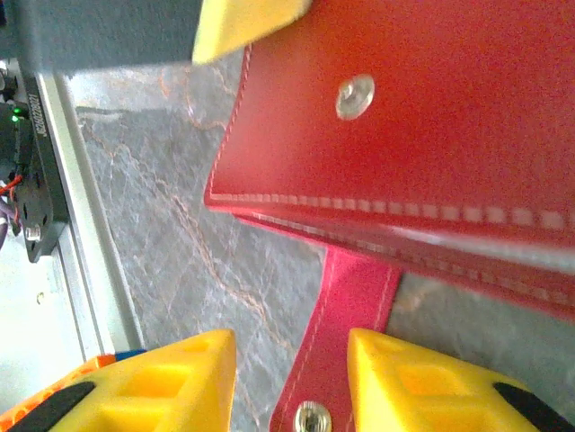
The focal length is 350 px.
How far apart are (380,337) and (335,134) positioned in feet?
0.159

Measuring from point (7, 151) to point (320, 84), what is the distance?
0.954ft

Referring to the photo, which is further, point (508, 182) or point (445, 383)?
point (445, 383)

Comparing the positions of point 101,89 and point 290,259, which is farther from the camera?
point 101,89

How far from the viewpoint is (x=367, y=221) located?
62mm

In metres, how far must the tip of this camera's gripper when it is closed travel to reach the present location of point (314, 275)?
0.022

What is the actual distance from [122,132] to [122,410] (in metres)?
0.167

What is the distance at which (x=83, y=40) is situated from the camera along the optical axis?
6.9cm

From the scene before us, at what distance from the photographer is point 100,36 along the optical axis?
6.9cm

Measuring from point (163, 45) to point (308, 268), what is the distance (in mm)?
70

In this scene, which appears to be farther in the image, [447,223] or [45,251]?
[45,251]

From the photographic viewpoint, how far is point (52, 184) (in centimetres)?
25.5

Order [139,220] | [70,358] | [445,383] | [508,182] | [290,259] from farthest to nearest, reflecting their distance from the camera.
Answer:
1. [70,358]
2. [139,220]
3. [290,259]
4. [445,383]
5. [508,182]

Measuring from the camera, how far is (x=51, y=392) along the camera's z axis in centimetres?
13.7

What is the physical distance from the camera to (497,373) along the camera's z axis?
67 millimetres

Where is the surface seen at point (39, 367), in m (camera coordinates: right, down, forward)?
(-0.207, 0.127, 0.286)

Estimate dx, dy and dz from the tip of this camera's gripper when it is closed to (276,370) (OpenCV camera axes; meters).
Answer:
(-0.005, 0.017, 0.023)

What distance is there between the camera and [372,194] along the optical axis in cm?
6.2

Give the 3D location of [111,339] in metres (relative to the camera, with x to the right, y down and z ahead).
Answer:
(-0.097, 0.068, 0.188)

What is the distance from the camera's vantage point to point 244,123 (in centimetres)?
10.2

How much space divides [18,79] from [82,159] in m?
0.164

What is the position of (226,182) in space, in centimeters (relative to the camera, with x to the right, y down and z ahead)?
(-1.9, -0.9, 10.2)

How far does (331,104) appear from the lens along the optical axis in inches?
2.95

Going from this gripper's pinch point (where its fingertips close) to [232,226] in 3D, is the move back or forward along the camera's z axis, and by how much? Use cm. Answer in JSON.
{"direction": "forward", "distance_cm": 3.8}

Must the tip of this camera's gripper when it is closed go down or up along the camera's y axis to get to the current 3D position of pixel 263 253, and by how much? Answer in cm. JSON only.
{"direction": "up", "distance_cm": 2.1}

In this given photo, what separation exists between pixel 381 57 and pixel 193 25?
39 mm

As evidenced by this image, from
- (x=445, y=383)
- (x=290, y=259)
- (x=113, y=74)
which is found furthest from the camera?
(x=113, y=74)
